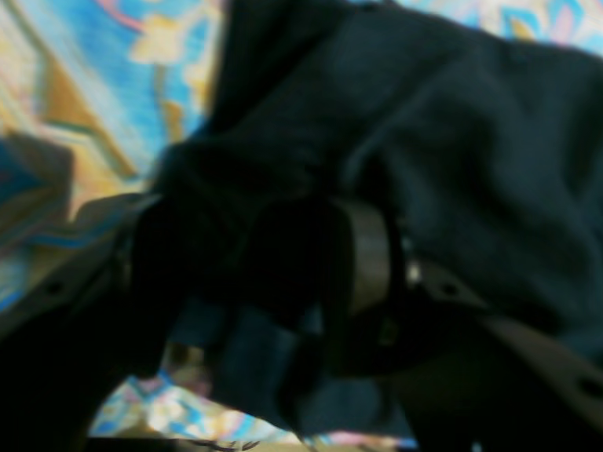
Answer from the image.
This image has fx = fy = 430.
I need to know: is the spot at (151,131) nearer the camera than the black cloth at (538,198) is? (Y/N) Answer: Y.
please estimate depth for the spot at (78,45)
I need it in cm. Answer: 11.9 cm.
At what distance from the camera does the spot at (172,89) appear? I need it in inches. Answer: 5.1 in.
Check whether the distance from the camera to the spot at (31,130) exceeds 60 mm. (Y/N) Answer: Y.
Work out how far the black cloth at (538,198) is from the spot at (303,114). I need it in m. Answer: 0.094 m.
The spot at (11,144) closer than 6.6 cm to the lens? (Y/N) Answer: N.
